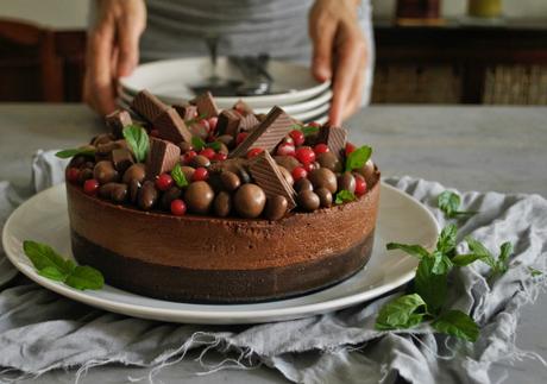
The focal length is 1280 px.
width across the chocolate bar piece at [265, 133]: 0.019 metres
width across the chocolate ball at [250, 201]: 0.021 metres
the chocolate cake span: 0.202 metres
